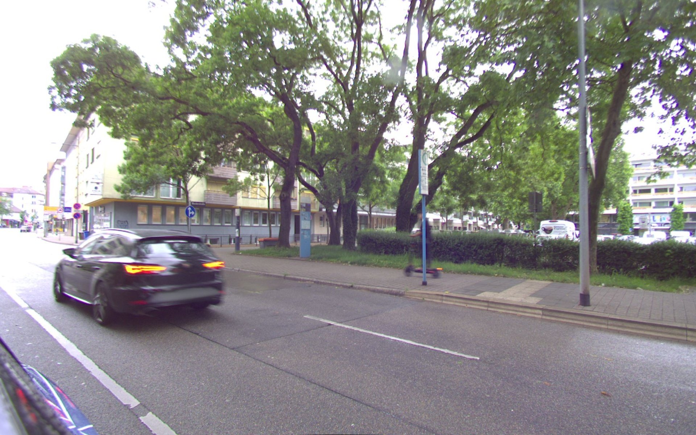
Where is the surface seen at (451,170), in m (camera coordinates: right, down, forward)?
(6.53, -2.66, 21.66)

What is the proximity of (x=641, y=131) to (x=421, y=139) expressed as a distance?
379 inches

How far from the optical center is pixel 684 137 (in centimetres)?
1217

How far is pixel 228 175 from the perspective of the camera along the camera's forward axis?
39069mm

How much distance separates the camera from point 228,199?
3898 cm

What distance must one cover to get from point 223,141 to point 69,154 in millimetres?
58521

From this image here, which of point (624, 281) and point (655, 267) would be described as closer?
point (624, 281)

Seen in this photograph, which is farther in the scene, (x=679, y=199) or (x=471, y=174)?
(x=679, y=199)

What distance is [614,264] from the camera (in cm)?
1133

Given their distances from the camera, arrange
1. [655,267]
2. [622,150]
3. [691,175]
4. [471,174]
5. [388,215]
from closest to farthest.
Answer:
[655,267] < [471,174] < [622,150] < [388,215] < [691,175]

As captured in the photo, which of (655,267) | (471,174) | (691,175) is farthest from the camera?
(691,175)

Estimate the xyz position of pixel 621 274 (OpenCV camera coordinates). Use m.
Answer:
(8.45, 1.72, 10.98)

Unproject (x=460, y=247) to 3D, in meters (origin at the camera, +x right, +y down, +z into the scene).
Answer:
(4.64, 1.18, 14.23)

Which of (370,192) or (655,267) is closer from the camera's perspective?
(655,267)

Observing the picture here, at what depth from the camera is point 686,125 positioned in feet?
37.4

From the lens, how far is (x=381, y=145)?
70.8ft

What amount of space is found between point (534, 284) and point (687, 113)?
29.9 ft

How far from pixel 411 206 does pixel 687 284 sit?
44.4 feet

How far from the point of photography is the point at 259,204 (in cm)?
4301

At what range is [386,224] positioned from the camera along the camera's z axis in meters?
66.4

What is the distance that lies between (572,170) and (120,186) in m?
60.1

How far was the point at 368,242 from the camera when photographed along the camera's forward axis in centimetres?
1731

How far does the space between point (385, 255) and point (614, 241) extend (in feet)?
27.7
